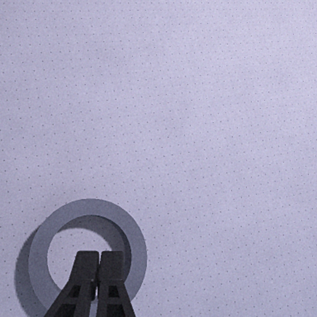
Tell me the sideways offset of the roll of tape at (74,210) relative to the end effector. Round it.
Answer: left: 0.03 m
